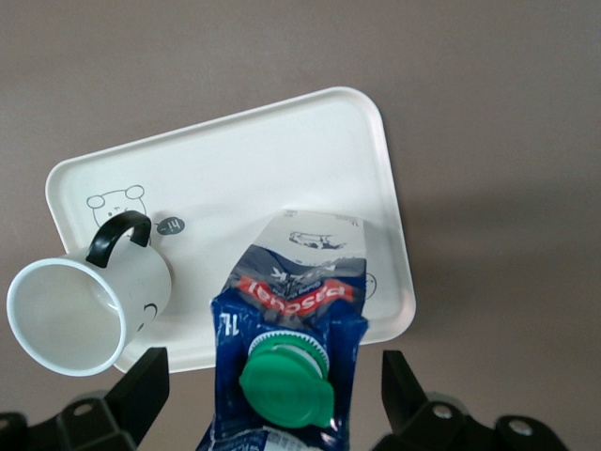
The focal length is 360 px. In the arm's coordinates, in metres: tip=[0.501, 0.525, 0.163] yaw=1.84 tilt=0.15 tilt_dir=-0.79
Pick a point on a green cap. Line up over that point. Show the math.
Green cap: at (286, 381)
Where the gripper would land: (278, 359)
Gap right in the image: about 0.010 m
Gap up in the image: about 0.014 m (measured parallel to the ground, though from here the point appears below the landing spot)
Image right, in the arm's axes = (cos(yaw), sin(yaw)) = (cos(1.84), sin(1.84)) = (-0.266, 0.964)
Image up, in the arm's axes = (-sin(yaw), cos(yaw)) = (-0.964, -0.266)
Move = gap right * image right + gap up * image up = 0.010 * (-0.266, 0.964) + 0.014 * (-0.964, -0.266) = (-0.016, 0.006) m
Target = tip + move = (0.501, 0.525) + (-0.016, 0.006) = (0.485, 0.531) m
Distance to move = sqrt((-0.016)^2 + 0.006^2) = 0.017 m
Lined up already (within 0.02 m)? 0.017 < 0.02, so yes
